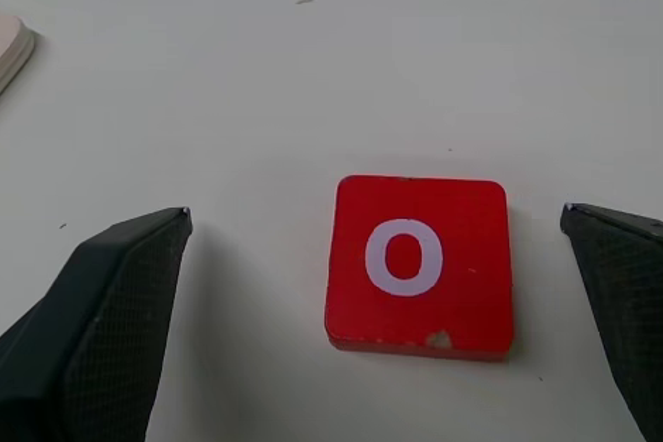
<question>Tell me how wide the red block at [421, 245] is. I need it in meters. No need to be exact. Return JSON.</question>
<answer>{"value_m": 0.03}</answer>
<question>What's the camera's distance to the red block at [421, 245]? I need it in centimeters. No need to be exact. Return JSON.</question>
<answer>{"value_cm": 10}</answer>
